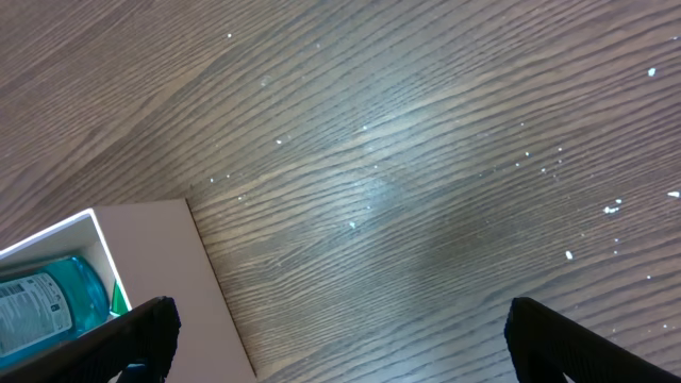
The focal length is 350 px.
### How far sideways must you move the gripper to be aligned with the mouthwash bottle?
0.257 m left

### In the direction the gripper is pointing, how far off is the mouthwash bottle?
0.166 m

